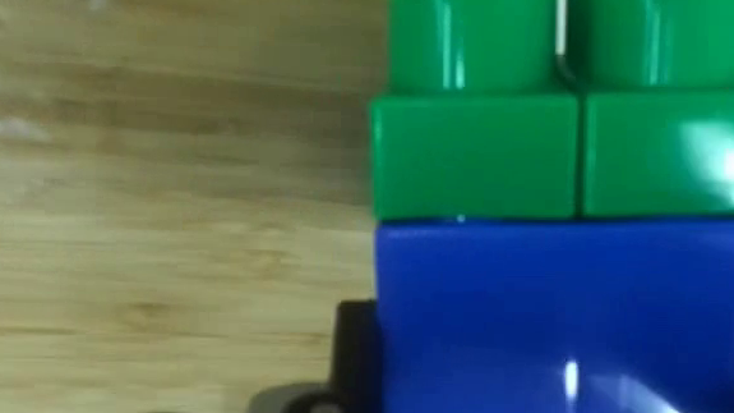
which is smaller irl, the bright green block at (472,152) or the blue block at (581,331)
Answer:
The bright green block.
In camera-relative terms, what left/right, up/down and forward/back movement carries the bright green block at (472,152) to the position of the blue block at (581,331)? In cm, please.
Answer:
Right by 1.8cm / down by 2.8cm / forward by 0.5cm.
